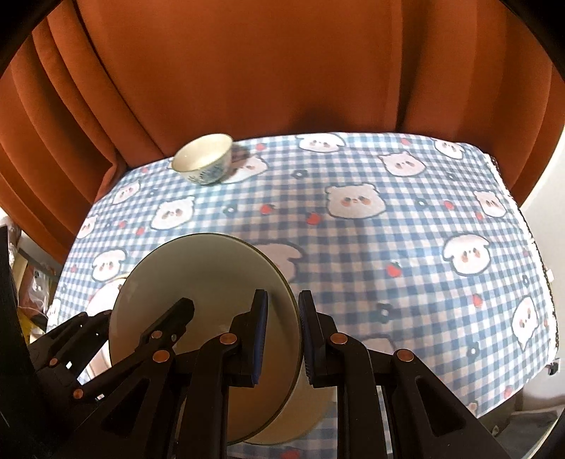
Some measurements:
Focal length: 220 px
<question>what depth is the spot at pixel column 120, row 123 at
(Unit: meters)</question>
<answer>Depth: 0.361 meters.</answer>
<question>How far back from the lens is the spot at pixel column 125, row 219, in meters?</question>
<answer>Close to 0.400 meters.</answer>
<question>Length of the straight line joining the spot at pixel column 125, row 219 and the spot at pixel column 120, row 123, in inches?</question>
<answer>Estimated: 9.6 inches.</answer>
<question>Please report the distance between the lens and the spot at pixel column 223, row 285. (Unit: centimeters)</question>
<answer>Estimated at 13.7 centimeters.</answer>
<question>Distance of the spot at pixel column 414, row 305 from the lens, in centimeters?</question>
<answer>It's roughly 23.5 centimeters from the lens.</answer>
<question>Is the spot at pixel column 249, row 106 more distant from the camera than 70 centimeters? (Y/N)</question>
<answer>N</answer>
